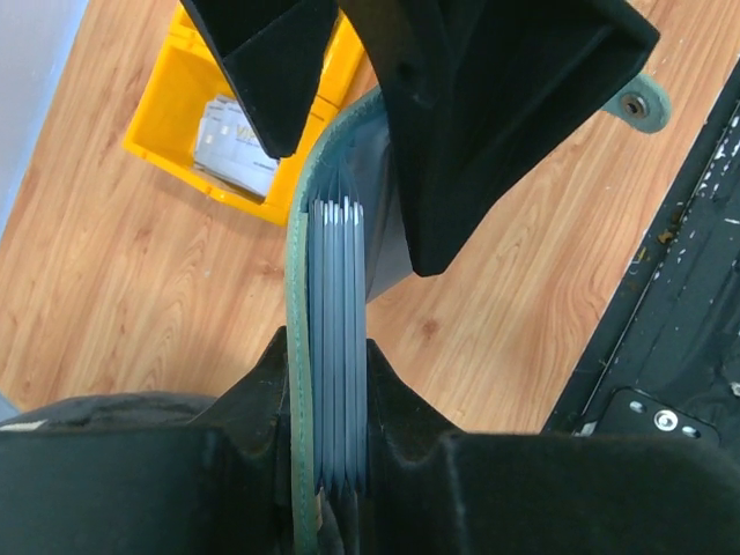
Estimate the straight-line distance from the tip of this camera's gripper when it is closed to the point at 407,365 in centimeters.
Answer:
30.0

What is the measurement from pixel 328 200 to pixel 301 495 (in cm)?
5.2

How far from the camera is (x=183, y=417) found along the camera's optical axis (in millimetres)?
374

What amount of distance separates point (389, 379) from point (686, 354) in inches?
13.53

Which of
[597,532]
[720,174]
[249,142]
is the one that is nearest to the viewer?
[597,532]

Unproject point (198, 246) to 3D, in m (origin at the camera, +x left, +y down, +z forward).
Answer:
(0.187, -0.033, 0.531)

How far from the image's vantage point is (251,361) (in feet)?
1.63

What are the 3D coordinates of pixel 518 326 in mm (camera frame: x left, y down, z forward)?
(-119, 40, 411)

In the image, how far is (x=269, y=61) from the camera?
0.16 metres

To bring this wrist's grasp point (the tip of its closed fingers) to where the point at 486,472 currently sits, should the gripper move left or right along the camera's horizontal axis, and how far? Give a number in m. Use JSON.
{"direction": "right", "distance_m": 0.018}

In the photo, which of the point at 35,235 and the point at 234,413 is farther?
the point at 35,235

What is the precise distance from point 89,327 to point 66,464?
2.088 feet

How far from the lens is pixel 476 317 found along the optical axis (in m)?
0.42

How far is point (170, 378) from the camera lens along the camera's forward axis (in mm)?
531

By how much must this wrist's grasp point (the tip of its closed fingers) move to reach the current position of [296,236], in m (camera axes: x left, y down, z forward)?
(0.003, -0.027, -0.062)

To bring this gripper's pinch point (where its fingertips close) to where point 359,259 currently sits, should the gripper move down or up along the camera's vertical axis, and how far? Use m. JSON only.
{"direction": "up", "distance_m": 0.023}

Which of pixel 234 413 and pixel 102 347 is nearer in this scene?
pixel 234 413

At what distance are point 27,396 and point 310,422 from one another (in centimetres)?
69.9

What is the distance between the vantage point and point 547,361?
402 mm

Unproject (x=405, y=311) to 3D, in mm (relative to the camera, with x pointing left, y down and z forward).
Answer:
(-30, 30, 446)

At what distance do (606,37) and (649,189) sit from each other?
32.0 cm

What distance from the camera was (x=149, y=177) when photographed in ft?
1.85

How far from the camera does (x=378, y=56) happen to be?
8.8 cm

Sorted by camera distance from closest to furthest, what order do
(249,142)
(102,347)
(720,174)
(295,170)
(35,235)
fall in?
(720,174)
(295,170)
(249,142)
(102,347)
(35,235)

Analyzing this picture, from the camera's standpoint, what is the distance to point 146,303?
0.55 meters

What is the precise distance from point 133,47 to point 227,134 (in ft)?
0.72

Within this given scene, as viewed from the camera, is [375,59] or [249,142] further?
[249,142]
